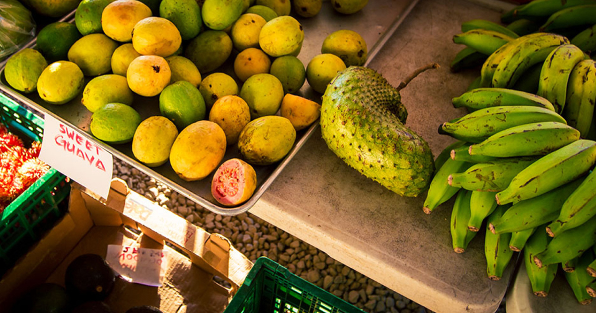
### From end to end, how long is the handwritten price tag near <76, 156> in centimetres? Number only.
13.1

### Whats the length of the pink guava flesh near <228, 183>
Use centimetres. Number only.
6.4

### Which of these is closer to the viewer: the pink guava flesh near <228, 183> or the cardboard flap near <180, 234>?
pink guava flesh

